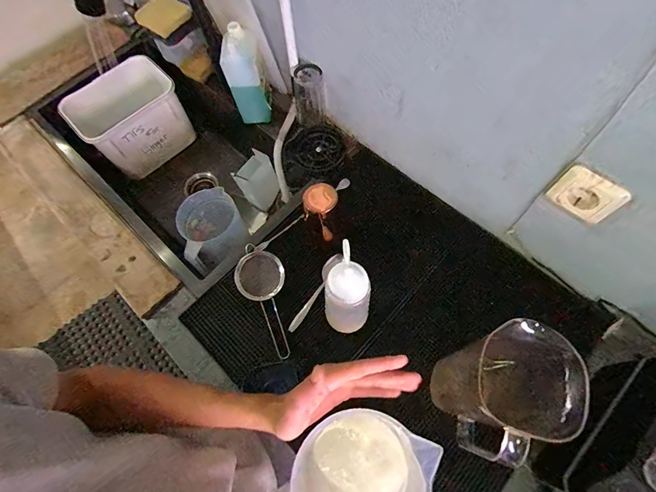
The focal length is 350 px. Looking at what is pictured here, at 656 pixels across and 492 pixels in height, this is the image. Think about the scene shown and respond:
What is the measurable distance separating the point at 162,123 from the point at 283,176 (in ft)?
1.404

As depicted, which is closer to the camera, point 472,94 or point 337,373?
point 337,373

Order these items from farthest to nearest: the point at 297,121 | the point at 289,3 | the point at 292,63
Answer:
the point at 297,121, the point at 292,63, the point at 289,3

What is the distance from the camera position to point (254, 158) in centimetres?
91.9

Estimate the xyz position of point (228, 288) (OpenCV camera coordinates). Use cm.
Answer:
(-19.9, 8.5, 69.4)

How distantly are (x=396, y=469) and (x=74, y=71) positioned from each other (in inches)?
48.87

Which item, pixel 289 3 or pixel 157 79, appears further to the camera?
pixel 157 79

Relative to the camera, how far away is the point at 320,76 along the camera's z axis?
0.735 m

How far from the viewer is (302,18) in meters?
0.668

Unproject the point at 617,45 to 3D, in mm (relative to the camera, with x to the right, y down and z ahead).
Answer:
(305, -211, 365)

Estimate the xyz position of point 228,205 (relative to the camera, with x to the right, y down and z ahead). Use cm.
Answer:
(-24.4, -10.0, 84.8)

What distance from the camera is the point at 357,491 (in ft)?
1.493

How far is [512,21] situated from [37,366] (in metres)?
0.674

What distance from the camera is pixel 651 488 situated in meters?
0.376

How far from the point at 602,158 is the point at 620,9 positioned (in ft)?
0.576

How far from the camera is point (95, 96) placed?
99.7 cm

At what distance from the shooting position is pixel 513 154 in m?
0.576

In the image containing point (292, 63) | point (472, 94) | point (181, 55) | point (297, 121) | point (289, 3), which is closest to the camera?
point (472, 94)

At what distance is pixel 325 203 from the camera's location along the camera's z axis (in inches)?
23.83

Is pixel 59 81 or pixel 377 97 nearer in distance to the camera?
pixel 377 97

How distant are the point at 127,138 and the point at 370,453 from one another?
3.174 feet

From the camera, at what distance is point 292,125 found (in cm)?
83.9

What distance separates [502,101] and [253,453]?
65.5cm
